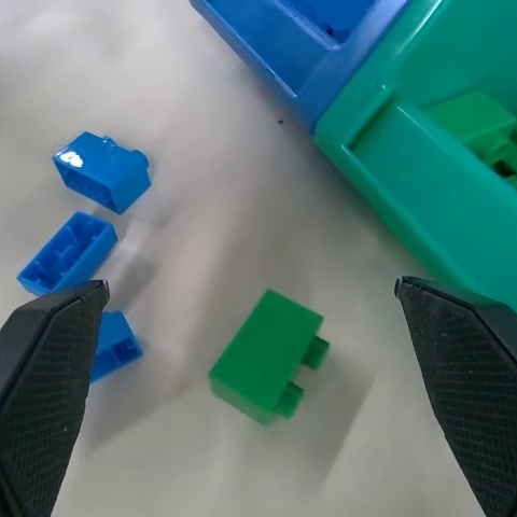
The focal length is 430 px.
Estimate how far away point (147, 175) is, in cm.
17.6
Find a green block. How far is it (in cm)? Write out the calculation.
Location: (277, 339)
Opposite edges: (241, 409), (303, 308)
Size in the image = √((303 − 241)² + (409 − 308)²) = 119 px
Real size ≈ 3.3 cm
Depth = focal length × real size / size in the image = 430 × 3.3 / 119 = 11.9 cm
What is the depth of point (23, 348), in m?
0.07
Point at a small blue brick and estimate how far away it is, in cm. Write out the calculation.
Location: (100, 169)
Opposite edges: (64, 148), (144, 191)
Size in the image = √((144 − 64)² + (191 − 148)²) = 91 px
Real size ≈ 3.5 cm
Depth = focal length × real size / size in the image = 430 × 3.5 / 91 = 16.5 cm
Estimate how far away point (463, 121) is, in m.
0.14
